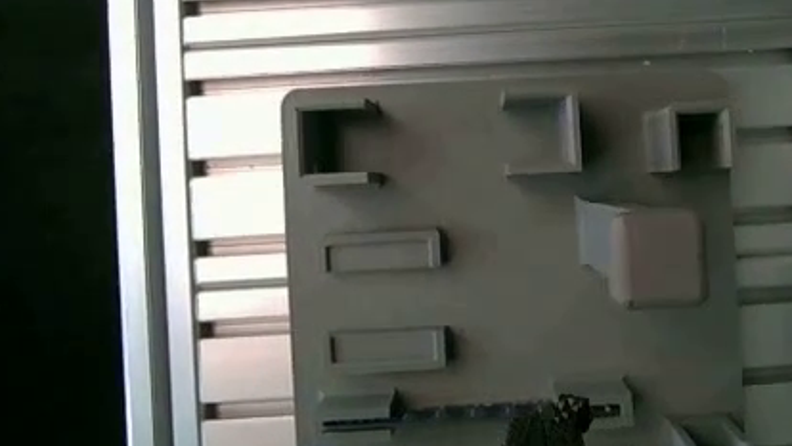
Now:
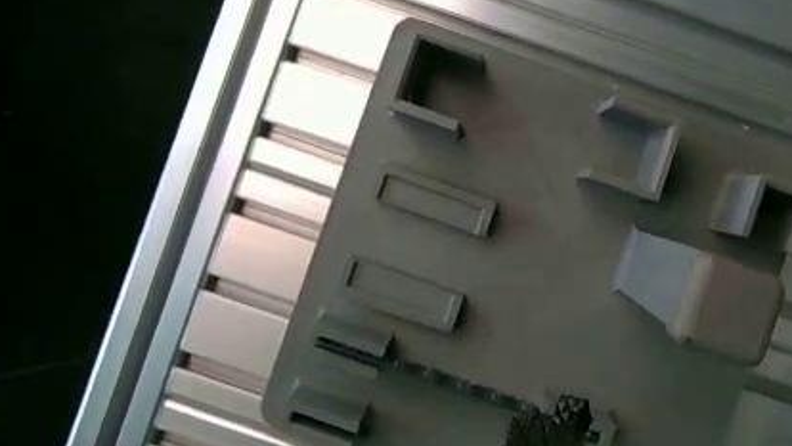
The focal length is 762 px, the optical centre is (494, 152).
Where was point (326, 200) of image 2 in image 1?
[284, 291]
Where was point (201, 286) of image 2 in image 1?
[201, 416]
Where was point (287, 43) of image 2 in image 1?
[189, 160]
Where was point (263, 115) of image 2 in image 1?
[193, 236]
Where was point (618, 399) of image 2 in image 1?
[627, 365]
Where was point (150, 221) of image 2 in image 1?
[128, 377]
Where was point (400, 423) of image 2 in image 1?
out of view
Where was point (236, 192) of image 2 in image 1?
[198, 317]
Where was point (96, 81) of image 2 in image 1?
[67, 246]
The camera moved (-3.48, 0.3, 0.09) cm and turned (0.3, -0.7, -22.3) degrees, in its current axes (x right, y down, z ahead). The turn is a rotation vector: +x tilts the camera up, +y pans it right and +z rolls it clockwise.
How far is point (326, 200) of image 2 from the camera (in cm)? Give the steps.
In image 1: (284, 291)
Lens distortion: small
With the camera's turn undone = (284, 291) rotated by (-0.3, 0.7, 22.3) degrees = (256, 206)
Disparity in x = 256 - 326 = -70 px
Pixels from centre = 256 - 494 = -238 px
Depth = (focal length * move right - pixels from centre * move ahead) / disparity = (762 * (-3.48) - (-238) * 0.09) / (-70) = (-2651.76 - (-21.42)) / (-70) = -2630.34 / (-70) = 37.6 cm
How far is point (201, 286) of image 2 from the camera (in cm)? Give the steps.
In image 1: (201, 416)
Lens distortion: small
With the camera's turn undone = (201, 416) rotated by (-0.3, 0.7, 22.3) degrees = (132, 290)
Disparity in x = 132 - 201 = -69 px
Pixels from centre = 132 - 494 = -362 px
Depth = (focal length * move right - pixels from centre * move ahead) / disparity = (762 * (-3.48) - (-362) * 0.09) / (-69) = (-2651.76 - (-32.58)) / (-69) = -2619.18 / (-69) = 38.0 cm
